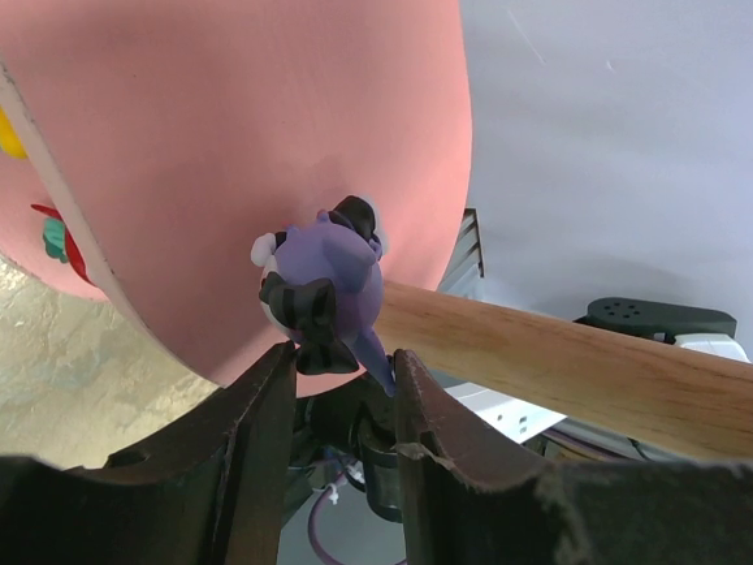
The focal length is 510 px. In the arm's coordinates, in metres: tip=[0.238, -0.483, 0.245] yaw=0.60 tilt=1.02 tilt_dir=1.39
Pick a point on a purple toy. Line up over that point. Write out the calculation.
Purple toy: at (321, 285)
Going straight down, the gripper lands at: (344, 353)
Error right in the image ≈ -0.016 m
Error up in the image ≈ 0.024 m
Image right, in the arm's axes = (cos(yaw), sin(yaw)) = (cos(0.60), sin(0.60)) = (0.825, 0.565)
Image up, in the arm's axes = (-sin(yaw), cos(yaw)) = (-0.565, 0.825)
Move = error right × image right + error up × image up = -0.016 × (0.825, 0.565) + 0.024 × (-0.565, 0.825) = (-0.027, 0.011) m
Target = tip + move = (0.238, -0.483) + (-0.027, 0.011) = (0.211, -0.472) m
Distance to move = √((-0.027)² + 0.011²) = 0.029 m
Already lined up (within 0.02 m)? 0.029 ≥ 0.02, so no
